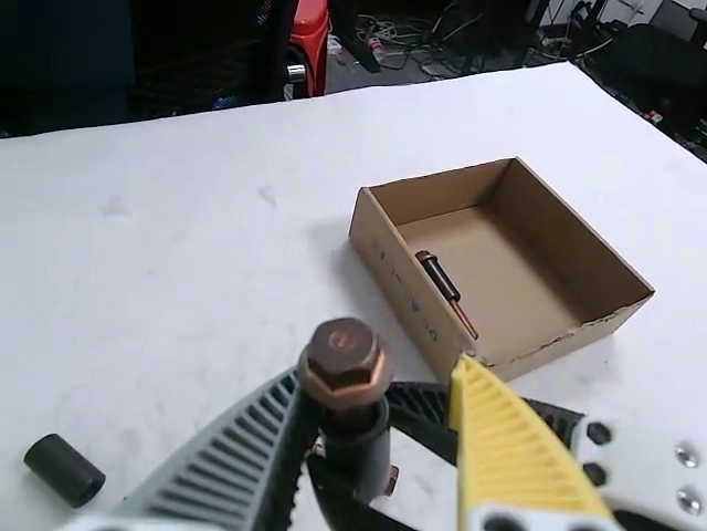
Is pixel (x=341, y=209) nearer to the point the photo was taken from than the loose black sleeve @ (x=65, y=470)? no
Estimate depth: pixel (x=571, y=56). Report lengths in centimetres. approx. 229.7 centimetres
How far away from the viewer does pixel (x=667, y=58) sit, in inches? approx. 59.3 inches
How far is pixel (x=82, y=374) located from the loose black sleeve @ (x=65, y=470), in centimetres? approx. 6.1 centimetres
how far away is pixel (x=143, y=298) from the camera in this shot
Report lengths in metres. approx. 0.320 metres
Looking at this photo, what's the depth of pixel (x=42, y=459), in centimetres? approx. 23.7 centimetres
